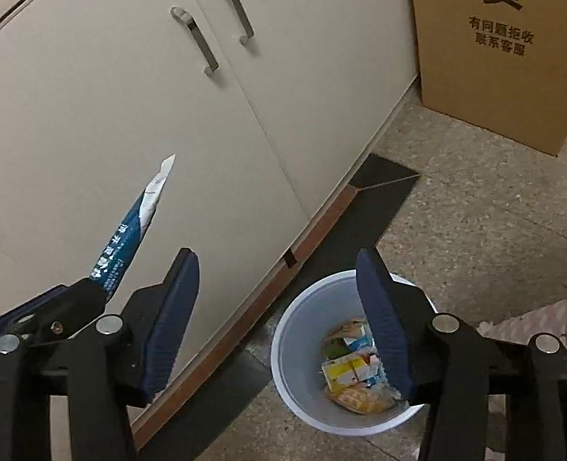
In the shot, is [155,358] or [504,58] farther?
[504,58]

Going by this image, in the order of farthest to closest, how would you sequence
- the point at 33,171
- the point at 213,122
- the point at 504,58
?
the point at 504,58 > the point at 213,122 > the point at 33,171

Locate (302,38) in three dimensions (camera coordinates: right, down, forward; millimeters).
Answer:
(31, -299, 514)

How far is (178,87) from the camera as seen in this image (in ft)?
1.324

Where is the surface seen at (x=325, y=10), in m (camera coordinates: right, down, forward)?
(0.073, -0.359, 0.520)

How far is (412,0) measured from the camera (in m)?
0.704

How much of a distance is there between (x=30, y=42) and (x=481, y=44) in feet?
2.708

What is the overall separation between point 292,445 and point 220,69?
69.9cm

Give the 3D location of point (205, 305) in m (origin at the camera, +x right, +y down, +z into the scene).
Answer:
(-0.144, 0.145, 0.668)

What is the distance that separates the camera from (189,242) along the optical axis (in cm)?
55.4

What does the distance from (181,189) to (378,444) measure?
59.4cm

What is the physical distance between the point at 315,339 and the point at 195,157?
0.380 meters

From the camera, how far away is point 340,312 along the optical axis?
24.93 inches

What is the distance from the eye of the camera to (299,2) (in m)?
0.468

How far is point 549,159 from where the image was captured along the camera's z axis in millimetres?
738

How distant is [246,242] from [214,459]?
50.0 centimetres

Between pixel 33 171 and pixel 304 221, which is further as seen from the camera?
pixel 304 221

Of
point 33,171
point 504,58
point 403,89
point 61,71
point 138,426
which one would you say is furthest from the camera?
point 403,89

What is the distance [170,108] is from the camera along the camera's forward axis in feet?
1.344

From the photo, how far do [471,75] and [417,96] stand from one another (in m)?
0.237

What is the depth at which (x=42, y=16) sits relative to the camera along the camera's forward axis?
0.241m

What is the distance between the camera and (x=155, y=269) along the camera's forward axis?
1.724 ft

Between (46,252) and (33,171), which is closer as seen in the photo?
(33,171)
